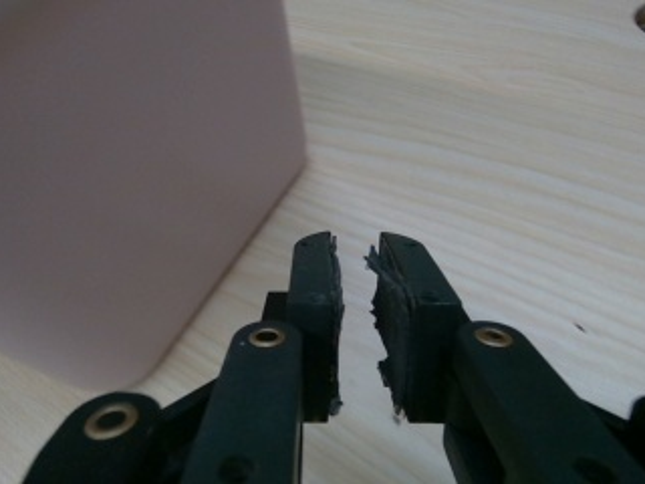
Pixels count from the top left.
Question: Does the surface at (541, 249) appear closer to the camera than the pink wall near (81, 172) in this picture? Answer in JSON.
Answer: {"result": false}

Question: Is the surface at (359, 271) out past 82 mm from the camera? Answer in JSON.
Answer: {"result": true}

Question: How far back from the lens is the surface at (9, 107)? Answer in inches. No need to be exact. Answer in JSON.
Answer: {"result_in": 4}

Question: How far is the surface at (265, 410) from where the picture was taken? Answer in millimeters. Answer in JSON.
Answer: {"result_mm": 57}

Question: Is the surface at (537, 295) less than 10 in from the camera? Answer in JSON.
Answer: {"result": true}

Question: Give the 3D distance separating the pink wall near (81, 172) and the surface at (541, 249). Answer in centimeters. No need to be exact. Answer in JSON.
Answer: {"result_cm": 17}

